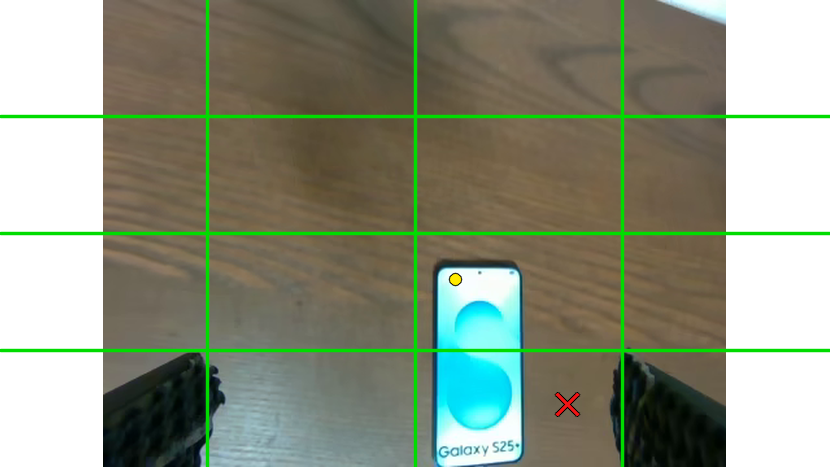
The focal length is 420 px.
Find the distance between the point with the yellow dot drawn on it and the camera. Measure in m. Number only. 0.342
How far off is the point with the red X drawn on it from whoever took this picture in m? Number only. 0.361
